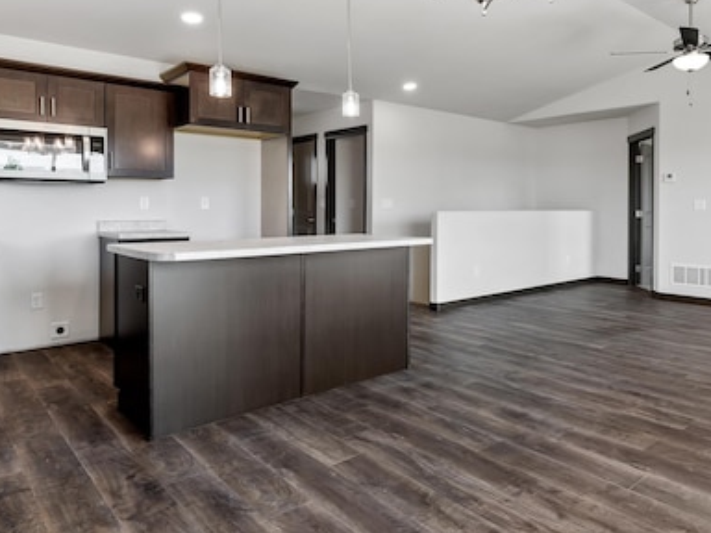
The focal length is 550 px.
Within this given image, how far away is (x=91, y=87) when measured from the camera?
4612mm

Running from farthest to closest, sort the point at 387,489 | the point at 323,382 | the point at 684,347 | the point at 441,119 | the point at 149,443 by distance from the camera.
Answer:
the point at 441,119 > the point at 684,347 > the point at 323,382 > the point at 149,443 > the point at 387,489

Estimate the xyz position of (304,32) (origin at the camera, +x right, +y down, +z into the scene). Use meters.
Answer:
(-0.40, -1.93, 4.46)

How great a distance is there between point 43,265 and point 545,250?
212 inches

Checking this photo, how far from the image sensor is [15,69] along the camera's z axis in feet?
14.1

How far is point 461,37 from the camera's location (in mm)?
4847

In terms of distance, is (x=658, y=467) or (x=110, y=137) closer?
(x=658, y=467)

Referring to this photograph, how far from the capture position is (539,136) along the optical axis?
27.1 feet

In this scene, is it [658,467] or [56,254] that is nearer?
[658,467]

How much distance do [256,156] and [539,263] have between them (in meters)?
3.73

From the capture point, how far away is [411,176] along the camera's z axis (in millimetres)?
6781

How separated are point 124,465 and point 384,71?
422 cm

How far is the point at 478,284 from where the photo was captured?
6200 millimetres

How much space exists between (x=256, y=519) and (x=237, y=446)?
670mm

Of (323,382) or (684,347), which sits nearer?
(323,382)

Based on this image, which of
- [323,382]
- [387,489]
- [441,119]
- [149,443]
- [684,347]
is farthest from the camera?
[441,119]

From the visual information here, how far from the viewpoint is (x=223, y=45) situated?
4613mm

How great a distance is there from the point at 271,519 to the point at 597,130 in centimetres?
721

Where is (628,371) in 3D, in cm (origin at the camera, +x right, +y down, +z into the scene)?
(189, 72, 361)

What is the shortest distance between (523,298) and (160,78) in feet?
14.7

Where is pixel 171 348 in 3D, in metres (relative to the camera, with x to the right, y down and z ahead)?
(-0.90, 0.40, 2.97)

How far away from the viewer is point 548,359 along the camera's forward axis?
3928 millimetres

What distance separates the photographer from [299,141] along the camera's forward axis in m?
7.78
